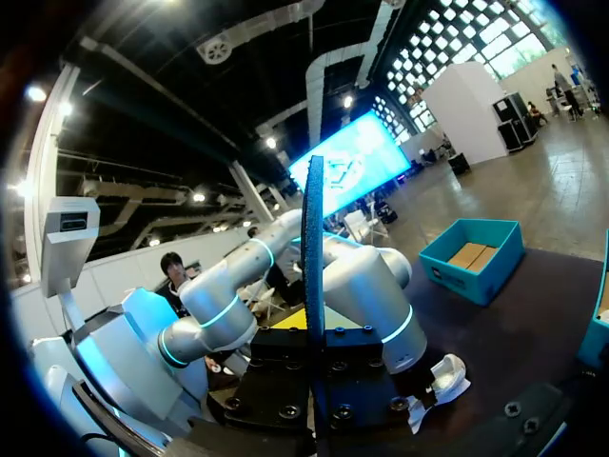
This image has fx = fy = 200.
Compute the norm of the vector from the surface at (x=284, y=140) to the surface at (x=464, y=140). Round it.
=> Around 20 feet, point to point.
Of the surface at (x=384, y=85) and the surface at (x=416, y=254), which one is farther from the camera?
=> That's the surface at (x=384, y=85).
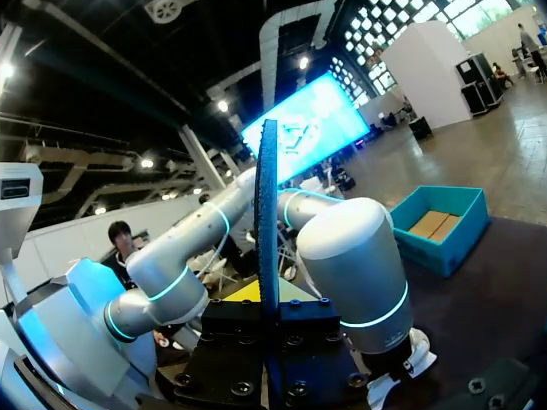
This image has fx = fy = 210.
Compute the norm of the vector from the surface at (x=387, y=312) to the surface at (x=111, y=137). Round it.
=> Around 22 feet, point to point.
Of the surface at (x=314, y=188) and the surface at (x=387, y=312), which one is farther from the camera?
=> That's the surface at (x=314, y=188).
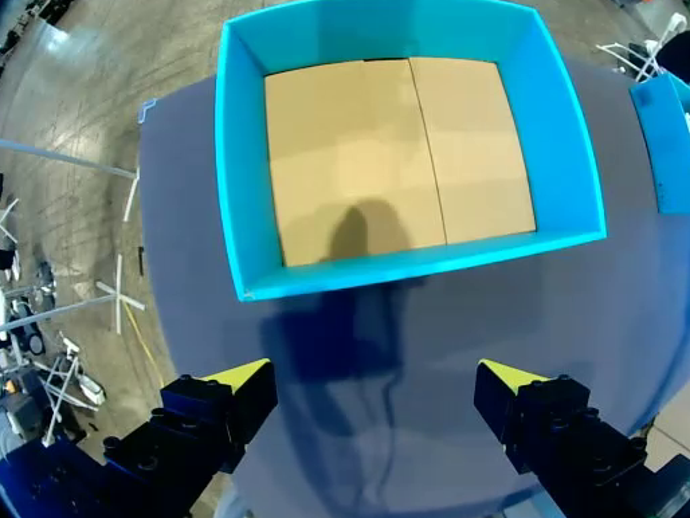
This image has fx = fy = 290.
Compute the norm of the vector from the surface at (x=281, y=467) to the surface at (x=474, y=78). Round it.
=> Around 2 feet, point to point.
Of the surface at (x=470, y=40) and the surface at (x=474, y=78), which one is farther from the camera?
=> That's the surface at (x=474, y=78).
